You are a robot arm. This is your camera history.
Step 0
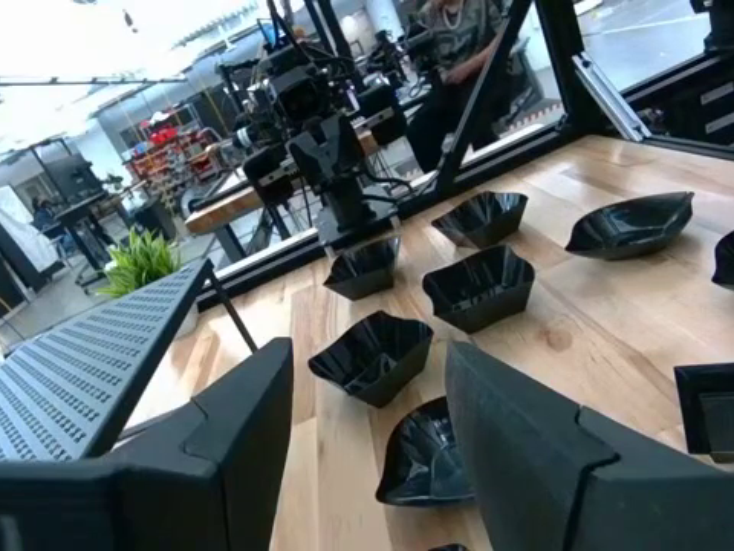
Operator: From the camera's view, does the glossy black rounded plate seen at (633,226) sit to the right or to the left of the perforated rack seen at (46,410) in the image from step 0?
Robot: Right
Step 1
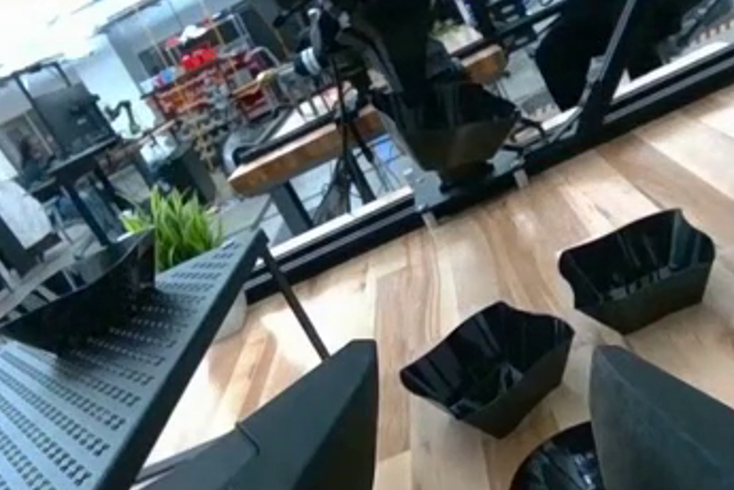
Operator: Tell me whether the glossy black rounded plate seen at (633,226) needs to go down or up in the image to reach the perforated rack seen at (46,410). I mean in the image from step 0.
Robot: Down
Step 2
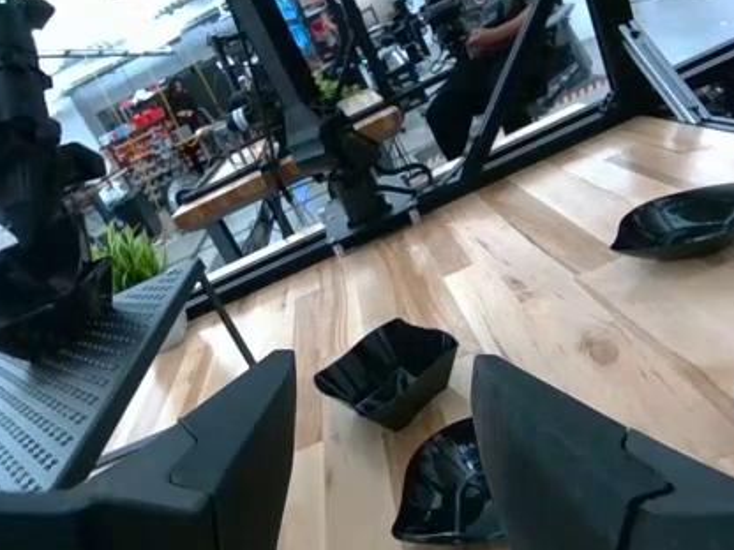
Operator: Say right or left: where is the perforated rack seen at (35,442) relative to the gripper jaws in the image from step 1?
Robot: Left
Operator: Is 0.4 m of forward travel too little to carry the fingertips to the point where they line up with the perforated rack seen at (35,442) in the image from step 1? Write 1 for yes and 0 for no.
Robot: 0
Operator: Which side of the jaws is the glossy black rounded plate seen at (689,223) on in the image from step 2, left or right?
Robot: Right
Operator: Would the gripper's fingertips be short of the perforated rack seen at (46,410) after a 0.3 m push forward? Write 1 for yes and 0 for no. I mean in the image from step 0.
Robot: 0
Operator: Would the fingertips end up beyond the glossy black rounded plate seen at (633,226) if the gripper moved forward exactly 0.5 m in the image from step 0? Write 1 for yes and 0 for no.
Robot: 1
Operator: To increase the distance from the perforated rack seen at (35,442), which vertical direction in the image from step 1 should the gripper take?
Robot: Up
